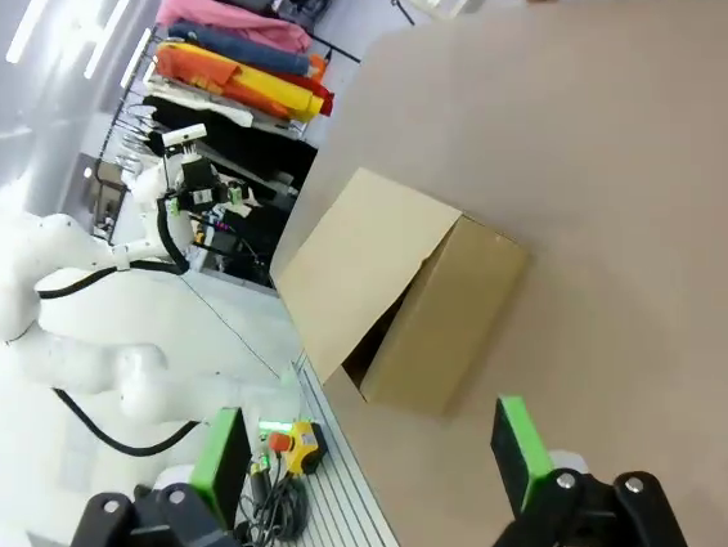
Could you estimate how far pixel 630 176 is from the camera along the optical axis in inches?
12.61

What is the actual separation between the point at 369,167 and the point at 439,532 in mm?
555

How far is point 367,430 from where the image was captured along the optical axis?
530mm

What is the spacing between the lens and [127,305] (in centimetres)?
166.7

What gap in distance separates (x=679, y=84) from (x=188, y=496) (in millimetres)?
407

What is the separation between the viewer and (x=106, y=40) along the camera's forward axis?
165.04 inches

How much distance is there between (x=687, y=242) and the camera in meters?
0.264

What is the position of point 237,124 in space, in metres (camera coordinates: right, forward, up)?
(-0.533, 1.855, 0.629)

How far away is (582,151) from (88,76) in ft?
17.701

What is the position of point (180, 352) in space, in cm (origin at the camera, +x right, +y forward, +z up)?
(-75.6, 181.3, -32.3)

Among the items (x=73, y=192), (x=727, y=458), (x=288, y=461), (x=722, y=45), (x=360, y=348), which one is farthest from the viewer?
(x=73, y=192)

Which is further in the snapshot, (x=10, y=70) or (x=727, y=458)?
(x=10, y=70)

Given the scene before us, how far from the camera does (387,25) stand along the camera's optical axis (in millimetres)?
3456

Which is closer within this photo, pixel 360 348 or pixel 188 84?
pixel 360 348

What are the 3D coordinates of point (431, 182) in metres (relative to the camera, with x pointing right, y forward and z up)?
(0.085, 0.579, 0.115)

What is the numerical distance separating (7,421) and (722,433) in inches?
101.24

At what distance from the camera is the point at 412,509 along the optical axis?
418 mm

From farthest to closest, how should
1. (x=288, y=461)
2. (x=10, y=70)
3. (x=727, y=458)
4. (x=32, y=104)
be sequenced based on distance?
(x=32, y=104), (x=10, y=70), (x=288, y=461), (x=727, y=458)

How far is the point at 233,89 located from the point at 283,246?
1.100 metres

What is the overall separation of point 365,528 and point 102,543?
698mm

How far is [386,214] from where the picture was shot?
0.467 meters

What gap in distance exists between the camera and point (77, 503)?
2.047 metres
